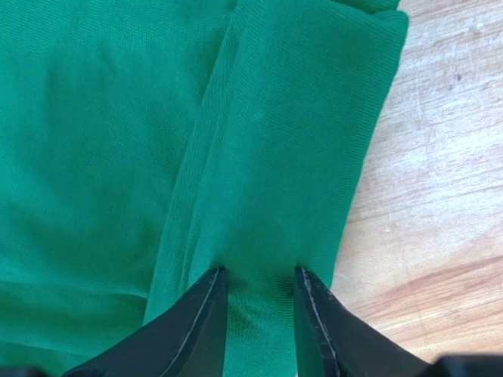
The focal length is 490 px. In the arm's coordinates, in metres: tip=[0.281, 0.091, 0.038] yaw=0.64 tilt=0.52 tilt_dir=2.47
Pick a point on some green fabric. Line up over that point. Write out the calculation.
Green fabric: pixel (72, 134)
Spot straight below the gripper: (261, 270)
Gap right in the image ≈ -0.063 m
Gap up in the image ≈ 0.041 m
Image right, in the arm's axes = (cos(yaw), sin(yaw)) = (cos(0.64), sin(0.64)) = (0.802, 0.597)
Image up, in the arm's axes = (-sin(yaw), cos(yaw)) = (-0.597, 0.802)
Move = gap right * image right + gap up * image up = -0.063 * (0.802, 0.597) + 0.041 * (-0.597, 0.802) = (-0.075, -0.005) m
Goal = tip + move = (0.281, 0.091) + (-0.075, -0.005) = (0.206, 0.086) m
Distance to move = sqrt((-0.075)^2 + (-0.005)^2) = 0.075 m
Lined up already (within 0.02 m)? 0.075 >= 0.02, so no
